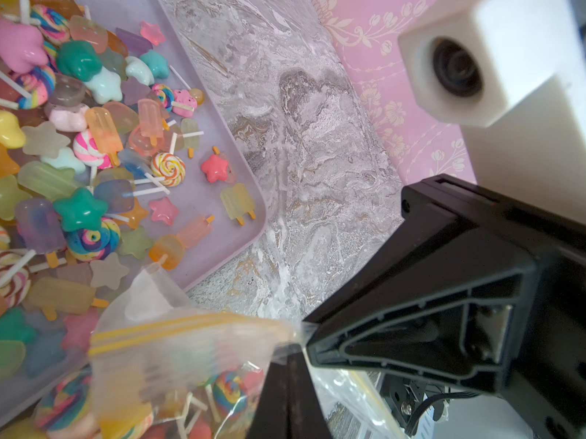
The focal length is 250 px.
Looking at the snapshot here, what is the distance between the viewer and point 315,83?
40.0 centimetres

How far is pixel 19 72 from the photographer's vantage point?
0.129 meters

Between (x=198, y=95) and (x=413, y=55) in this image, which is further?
(x=198, y=95)

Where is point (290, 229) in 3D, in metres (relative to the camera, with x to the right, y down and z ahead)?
(-0.003, 0.011, 0.277)

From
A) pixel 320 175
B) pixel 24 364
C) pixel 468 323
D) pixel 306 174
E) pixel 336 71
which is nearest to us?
pixel 468 323

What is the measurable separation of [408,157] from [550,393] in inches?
21.12

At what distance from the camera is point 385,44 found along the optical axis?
49.8 cm

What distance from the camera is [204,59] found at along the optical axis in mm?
260

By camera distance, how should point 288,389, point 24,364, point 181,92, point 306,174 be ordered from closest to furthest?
1. point 288,389
2. point 24,364
3. point 181,92
4. point 306,174

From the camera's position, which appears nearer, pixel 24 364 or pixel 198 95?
pixel 24 364

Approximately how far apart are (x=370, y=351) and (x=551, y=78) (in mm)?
100

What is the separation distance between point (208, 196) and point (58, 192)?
3.94 inches

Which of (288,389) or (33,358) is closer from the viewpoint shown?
(288,389)

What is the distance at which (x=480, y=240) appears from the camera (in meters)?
0.091

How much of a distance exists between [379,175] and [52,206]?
0.445 meters

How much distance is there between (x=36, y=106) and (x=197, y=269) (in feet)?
0.437

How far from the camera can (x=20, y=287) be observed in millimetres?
122

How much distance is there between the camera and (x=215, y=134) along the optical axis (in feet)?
0.781

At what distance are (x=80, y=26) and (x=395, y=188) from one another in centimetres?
48.5

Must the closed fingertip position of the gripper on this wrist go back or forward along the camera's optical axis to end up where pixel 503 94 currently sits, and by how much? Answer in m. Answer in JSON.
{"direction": "back", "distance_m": 0.031}

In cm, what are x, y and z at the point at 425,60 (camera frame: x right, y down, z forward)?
(4.1, -4.7, 7.7)

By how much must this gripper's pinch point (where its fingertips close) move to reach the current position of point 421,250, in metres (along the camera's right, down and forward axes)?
(0.054, -0.037, 0.007)

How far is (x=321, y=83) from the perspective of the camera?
16.24 inches

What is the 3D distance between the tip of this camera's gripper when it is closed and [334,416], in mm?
207

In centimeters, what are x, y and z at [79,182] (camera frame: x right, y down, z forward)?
(-12.9, -2.1, 14.6)

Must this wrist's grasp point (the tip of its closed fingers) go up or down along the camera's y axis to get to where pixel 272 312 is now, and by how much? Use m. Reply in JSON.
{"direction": "down", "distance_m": 0.033}

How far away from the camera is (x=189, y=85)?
230 mm
